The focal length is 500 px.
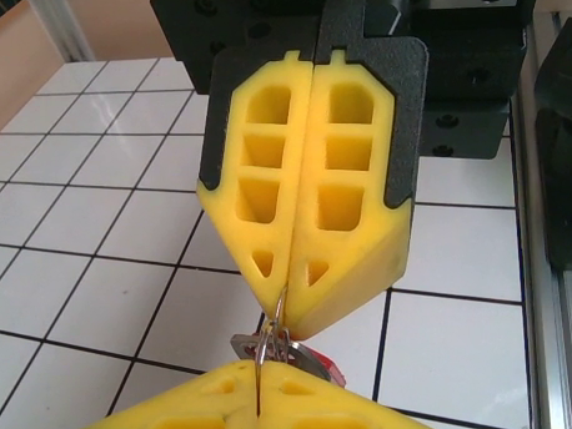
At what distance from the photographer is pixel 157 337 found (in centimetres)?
42.4

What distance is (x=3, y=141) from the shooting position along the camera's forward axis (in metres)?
0.698

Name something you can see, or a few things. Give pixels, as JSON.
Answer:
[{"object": "keyring", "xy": [264, 346]}, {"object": "key", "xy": [324, 364]}]

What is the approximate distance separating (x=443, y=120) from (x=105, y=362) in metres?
0.366

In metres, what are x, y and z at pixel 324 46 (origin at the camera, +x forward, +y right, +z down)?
(0.119, 0.009, -0.040)

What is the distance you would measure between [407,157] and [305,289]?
0.037 m

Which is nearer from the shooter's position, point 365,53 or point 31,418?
point 365,53

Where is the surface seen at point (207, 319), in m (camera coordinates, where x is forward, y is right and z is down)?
(0.429, -0.068, 0.092)

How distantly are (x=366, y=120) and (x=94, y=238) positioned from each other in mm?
466

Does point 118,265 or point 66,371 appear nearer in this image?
point 66,371

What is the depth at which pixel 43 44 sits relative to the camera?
83.2 centimetres

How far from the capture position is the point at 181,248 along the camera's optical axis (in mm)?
491

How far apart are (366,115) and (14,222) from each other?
1.855 feet

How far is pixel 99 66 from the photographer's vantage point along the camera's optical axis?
80.4cm

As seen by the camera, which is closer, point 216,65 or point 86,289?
point 216,65

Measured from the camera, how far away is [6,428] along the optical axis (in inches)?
15.28

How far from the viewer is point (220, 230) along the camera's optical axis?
116 mm

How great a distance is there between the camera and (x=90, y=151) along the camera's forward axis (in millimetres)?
638
